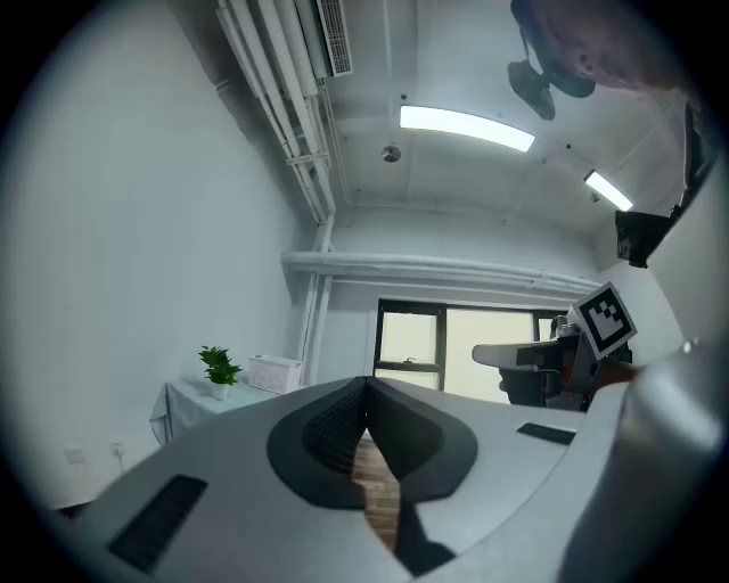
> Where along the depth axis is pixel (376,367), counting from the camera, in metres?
2.151 metres
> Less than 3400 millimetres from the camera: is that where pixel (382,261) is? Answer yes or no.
yes
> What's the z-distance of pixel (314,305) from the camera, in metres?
2.037 metres
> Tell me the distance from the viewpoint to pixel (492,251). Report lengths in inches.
83.1 inches
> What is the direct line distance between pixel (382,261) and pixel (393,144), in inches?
57.5 inches
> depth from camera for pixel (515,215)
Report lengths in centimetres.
216.9 centimetres
